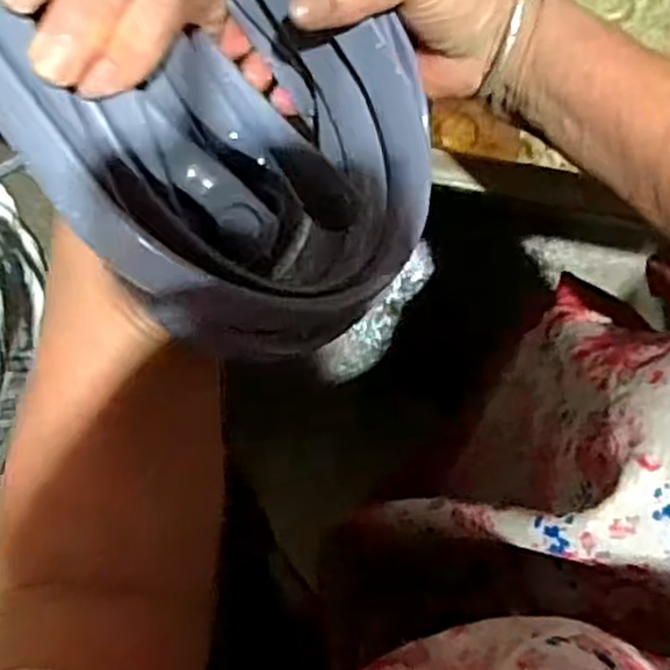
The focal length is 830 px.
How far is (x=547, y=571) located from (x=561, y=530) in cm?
5.9

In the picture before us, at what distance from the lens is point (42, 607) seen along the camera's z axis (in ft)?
0.922

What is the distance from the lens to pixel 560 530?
0.347 metres

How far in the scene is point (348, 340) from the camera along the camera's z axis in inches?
30.51

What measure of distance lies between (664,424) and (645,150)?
10.7 cm

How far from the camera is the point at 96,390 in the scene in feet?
0.921

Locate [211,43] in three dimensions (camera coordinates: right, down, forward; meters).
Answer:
(-0.038, -0.088, 0.241)

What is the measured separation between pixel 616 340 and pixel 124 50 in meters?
0.278

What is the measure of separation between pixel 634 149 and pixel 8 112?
0.240 metres

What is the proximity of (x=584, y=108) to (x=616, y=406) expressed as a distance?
12.3 centimetres

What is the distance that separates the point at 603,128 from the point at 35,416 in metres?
0.247

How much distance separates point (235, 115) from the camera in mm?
248

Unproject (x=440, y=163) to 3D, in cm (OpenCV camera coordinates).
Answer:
(6.1, -10.4, 49.0)

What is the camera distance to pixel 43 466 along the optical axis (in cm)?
28.2

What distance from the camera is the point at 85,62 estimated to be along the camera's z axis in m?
0.205

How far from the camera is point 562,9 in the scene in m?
0.342

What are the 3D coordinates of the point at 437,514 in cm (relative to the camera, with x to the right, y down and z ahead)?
(4.6, 8.3, 40.1)

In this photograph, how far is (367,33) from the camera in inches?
12.88
